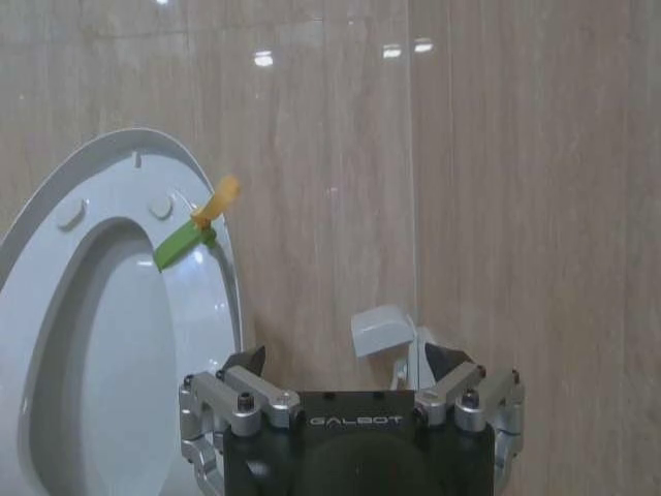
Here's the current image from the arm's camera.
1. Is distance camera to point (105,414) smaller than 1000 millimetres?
Yes.
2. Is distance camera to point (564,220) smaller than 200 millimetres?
No.
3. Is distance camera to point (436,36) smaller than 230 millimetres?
No.
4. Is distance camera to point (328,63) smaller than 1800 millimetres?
Yes.
